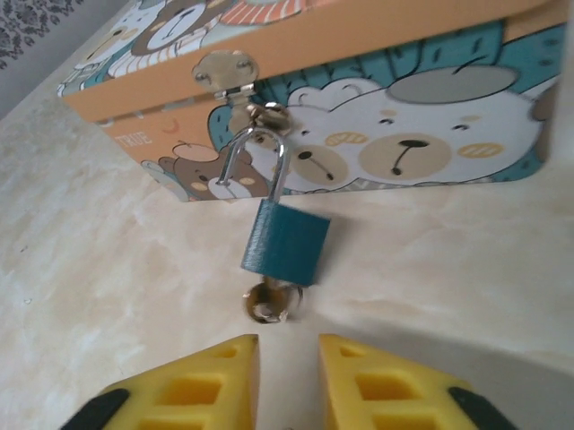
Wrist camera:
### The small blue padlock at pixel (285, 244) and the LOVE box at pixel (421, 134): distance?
5.4 cm

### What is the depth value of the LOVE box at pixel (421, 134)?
10.7 cm

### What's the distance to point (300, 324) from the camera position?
11.7 cm

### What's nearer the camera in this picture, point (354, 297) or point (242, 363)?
point (242, 363)

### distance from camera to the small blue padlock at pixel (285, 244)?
11.5 cm

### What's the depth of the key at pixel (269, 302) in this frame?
12.0 cm

